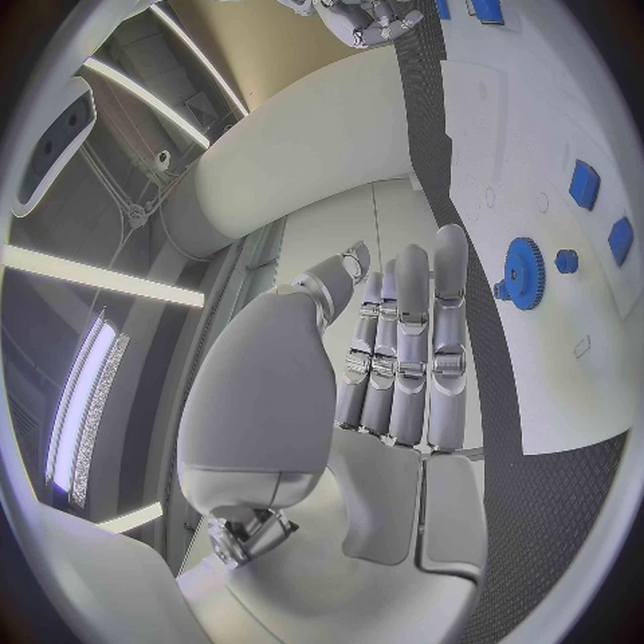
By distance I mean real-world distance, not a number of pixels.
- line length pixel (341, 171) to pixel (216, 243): 1.24 m.
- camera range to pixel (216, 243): 1.49 m.
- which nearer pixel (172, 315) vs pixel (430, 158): Pixel (430, 158).
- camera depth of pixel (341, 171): 1.03 m.
